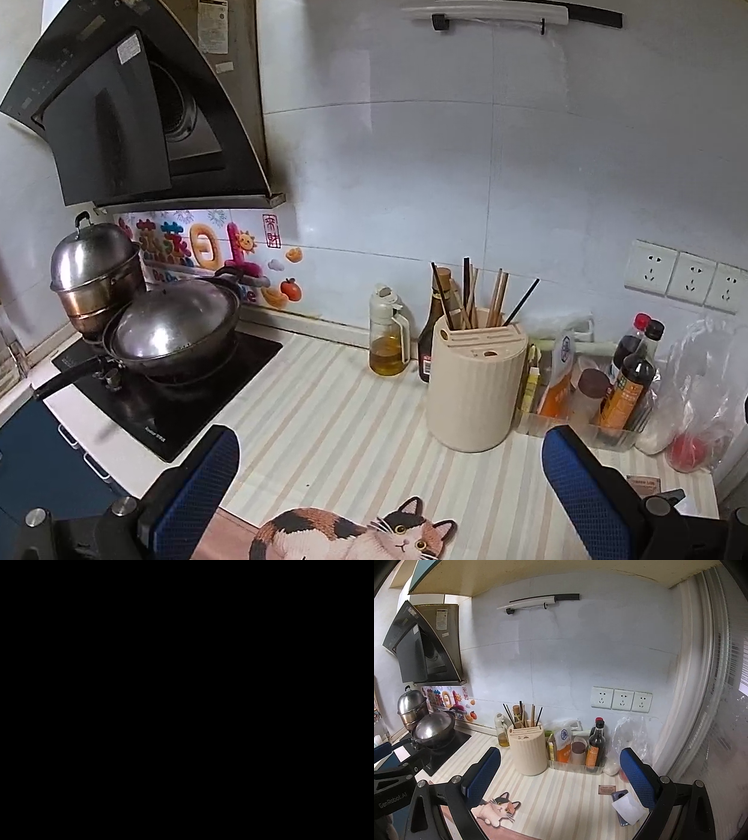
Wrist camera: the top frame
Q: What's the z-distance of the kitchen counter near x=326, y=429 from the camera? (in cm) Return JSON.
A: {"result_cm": 62.6}
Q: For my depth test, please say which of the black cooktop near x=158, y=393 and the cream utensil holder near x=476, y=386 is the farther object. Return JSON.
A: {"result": "black cooktop"}
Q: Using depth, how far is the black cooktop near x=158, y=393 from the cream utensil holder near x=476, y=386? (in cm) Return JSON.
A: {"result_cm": 65.8}
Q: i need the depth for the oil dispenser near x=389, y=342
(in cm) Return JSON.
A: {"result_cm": 70.5}
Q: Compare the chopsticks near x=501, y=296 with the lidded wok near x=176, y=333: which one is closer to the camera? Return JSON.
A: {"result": "chopsticks"}
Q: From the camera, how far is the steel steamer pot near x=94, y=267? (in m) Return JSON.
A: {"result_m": 0.704}
